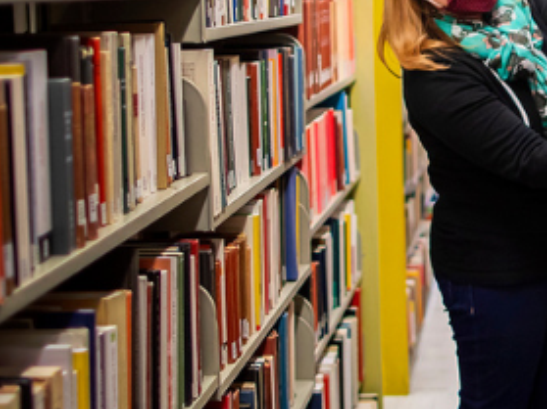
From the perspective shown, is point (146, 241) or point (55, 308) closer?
point (55, 308)

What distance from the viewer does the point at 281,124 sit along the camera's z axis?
2.96m

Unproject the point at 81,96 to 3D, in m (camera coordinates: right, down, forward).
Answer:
(-0.23, -0.13, 1.63)

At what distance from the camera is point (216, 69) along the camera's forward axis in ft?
7.59

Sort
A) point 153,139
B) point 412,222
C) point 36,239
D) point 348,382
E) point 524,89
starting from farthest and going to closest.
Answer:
point 412,222
point 348,382
point 524,89
point 153,139
point 36,239

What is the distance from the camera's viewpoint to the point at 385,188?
4.58m

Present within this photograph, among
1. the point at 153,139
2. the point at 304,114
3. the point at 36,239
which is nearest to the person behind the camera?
the point at 36,239

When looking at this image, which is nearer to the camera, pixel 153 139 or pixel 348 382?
pixel 153 139

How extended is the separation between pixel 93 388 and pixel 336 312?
222 centimetres

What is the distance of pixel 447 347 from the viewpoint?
5678mm

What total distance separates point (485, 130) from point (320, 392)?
1286mm

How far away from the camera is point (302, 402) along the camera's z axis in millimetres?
3161

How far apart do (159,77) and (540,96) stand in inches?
31.4

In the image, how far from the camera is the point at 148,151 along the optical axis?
1.95 m

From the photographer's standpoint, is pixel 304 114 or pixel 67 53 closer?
pixel 67 53

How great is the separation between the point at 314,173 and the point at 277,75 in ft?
2.18

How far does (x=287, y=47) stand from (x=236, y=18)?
19.1 inches

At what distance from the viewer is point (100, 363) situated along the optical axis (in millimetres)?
1656

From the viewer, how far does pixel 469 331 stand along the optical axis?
248cm

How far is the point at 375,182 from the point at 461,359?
6.57 ft

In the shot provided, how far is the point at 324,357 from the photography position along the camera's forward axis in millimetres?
3589

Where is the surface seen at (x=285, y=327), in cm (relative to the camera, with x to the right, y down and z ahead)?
(3, 30, 305)

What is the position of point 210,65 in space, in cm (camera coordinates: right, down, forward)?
(-10, -24, 224)
